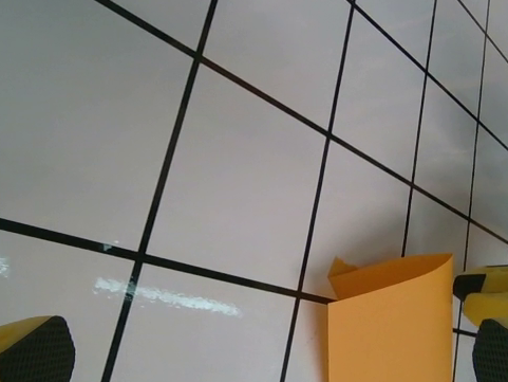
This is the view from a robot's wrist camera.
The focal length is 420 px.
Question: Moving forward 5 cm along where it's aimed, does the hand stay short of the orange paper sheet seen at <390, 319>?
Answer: yes

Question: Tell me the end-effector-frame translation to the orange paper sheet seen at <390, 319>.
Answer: 7.3 cm to the right / 11.3 cm down / 12.2 cm forward

